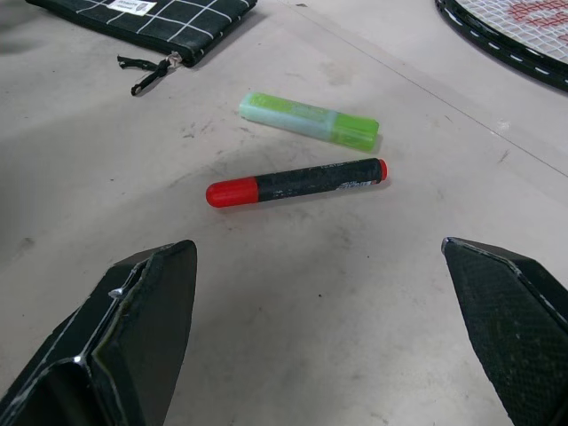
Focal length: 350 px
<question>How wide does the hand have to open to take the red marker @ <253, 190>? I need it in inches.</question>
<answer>The red marker @ <253, 190>: about 0.6 in.</answer>
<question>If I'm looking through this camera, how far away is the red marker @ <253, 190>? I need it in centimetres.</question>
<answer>Around 21.7 cm.</answer>
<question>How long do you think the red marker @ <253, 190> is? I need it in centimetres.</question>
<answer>About 11.9 cm, I think.</answer>
